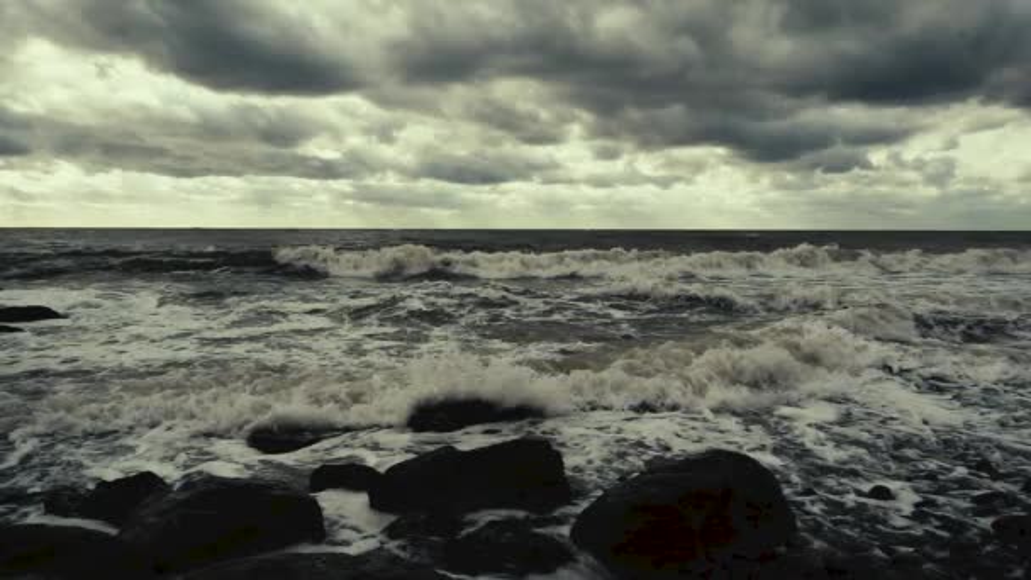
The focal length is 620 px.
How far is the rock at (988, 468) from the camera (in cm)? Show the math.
Edge pixels: (974, 461), (1001, 475)
Physical span: about 30.0 cm
Apparent span = sqrt((1001 - 974)^2 + (475 - 461)^2) = 30 px
Depth = focal length * physical span / apparent span = 620 * 30.0 / 30 = 620.0 cm
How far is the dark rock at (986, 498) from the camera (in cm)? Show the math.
Edge pixels: (971, 501), (1006, 495)
Physical span: about 30.7 cm
Apparent span = sqrt((1006 - 971)^2 + (501 - 495)^2) = 36 px
Depth = focal length * physical span / apparent span = 620 * 30.7 / 36 = 528.7 cm
